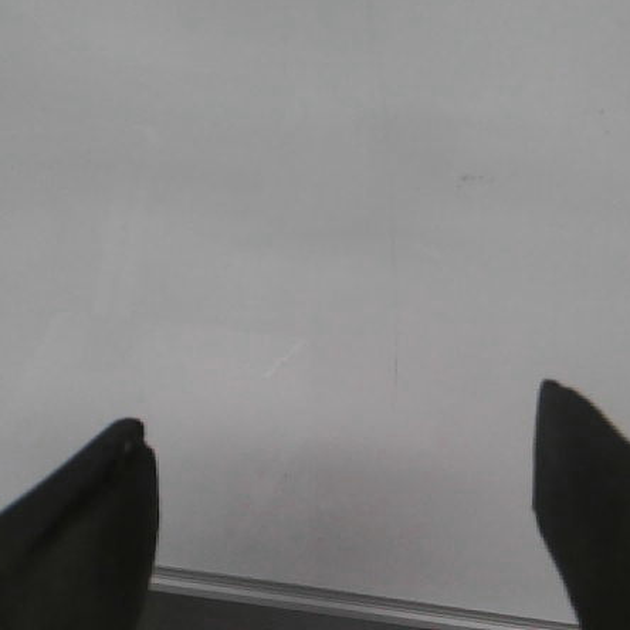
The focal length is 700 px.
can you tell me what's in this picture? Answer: a plain pale grey-white board with a few faint marks and a metallic-looking strip along its bottom edge, with two dark gripper fingers poking in from the lower corners.
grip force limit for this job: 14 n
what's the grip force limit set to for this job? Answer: the grip force limit is 14 n.
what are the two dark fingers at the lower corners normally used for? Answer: they're used for gripping and holding things.
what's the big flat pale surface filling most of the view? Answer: looks like a whiteboard
Straight-line distance, gripper fingertips to the whiteboard seen at column 341, row 119, in centimeters? Round it. Answer: ~19 cm
